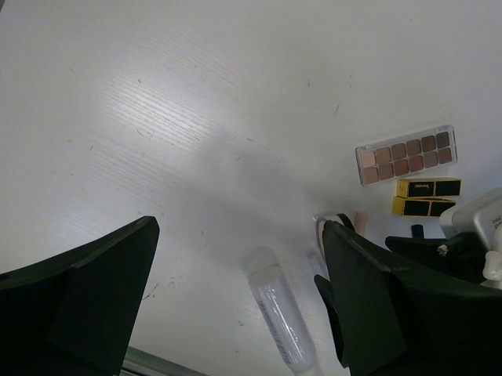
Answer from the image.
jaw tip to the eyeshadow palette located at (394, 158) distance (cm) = 31
